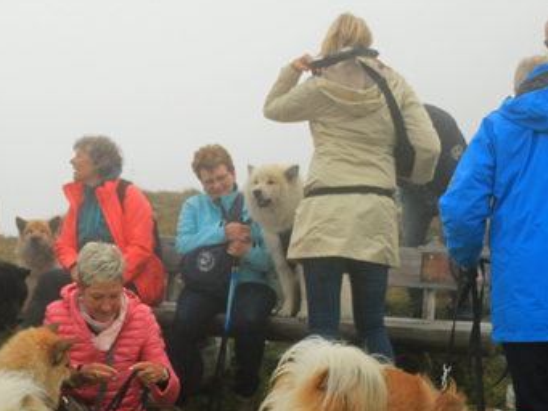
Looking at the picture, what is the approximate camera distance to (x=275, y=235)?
522cm

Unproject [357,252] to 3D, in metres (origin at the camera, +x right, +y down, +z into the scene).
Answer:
(0.45, 0.26, 3.68)

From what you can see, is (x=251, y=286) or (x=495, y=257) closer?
(x=495, y=257)

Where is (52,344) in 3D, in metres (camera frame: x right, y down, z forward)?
(-0.99, 0.62, 2.87)

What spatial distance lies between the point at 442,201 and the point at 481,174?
0.20 meters

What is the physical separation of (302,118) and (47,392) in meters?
2.13

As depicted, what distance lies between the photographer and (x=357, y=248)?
145 inches

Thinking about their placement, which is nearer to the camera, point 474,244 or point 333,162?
point 474,244

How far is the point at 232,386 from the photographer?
5.20m

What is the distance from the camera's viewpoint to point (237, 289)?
467 centimetres

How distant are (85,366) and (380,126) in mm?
2096

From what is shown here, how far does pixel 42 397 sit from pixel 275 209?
2991 millimetres

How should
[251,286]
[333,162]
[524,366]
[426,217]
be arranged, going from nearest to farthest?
[524,366] < [333,162] < [251,286] < [426,217]

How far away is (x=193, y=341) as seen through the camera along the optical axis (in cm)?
448

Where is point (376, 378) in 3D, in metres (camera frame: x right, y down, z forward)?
(0.44, 0.74, 2.88)

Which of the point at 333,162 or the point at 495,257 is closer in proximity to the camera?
the point at 495,257

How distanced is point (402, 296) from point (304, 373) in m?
4.18

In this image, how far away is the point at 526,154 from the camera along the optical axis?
2744mm

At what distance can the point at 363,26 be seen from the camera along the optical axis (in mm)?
3985

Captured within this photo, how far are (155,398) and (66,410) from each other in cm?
48

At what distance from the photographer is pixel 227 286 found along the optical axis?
4.62 metres

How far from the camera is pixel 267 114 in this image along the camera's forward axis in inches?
160

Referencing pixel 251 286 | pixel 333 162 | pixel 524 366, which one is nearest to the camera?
pixel 524 366
